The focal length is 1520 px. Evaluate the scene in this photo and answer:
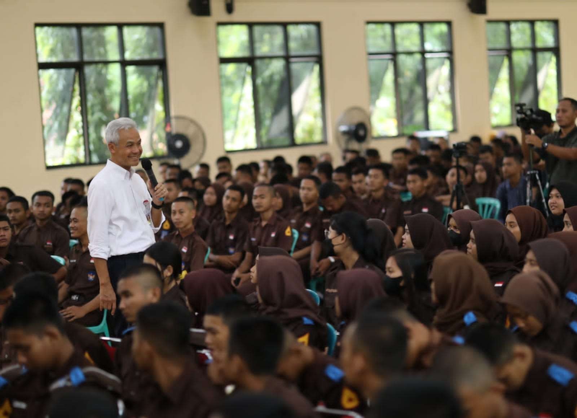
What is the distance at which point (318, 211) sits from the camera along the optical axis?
11.9 m

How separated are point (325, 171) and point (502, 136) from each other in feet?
28.0

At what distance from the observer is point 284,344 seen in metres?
4.31

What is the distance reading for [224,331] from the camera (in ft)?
17.0

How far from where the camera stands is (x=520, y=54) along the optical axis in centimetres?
2605

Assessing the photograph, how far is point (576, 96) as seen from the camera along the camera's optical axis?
89.6ft

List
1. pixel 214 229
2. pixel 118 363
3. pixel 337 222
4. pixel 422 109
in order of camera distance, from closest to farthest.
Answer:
pixel 118 363, pixel 337 222, pixel 214 229, pixel 422 109

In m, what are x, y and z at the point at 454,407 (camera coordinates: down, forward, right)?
(0.40, 3.08, 0.34)

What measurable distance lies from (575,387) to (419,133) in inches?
759

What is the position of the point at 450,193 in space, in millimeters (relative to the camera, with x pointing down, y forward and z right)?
(-149, 14252, 1527)

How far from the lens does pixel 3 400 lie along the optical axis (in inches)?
204

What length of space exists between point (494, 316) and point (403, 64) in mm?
18313

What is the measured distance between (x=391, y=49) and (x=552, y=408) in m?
19.4

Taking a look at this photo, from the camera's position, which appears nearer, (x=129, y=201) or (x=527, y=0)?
(x=129, y=201)

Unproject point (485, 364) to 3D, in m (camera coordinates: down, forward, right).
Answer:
(0.39, 3.75, 0.49)

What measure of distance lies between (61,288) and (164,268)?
2.27 metres

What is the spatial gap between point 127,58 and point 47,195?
7.91m

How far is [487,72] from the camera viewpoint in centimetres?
2524

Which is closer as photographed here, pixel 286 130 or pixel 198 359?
pixel 198 359

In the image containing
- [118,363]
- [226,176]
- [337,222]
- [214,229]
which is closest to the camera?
[118,363]

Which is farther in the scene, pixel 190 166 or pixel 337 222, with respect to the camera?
pixel 190 166

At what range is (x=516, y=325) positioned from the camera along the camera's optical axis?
5.79 meters

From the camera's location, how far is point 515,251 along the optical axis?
297 inches
